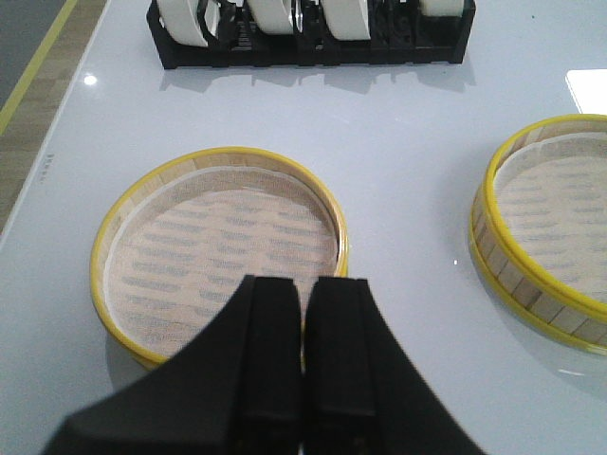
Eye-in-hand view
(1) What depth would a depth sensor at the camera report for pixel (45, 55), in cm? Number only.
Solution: 200.5
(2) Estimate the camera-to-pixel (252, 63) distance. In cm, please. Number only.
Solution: 62.8
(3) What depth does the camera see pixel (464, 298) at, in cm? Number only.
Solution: 42.5
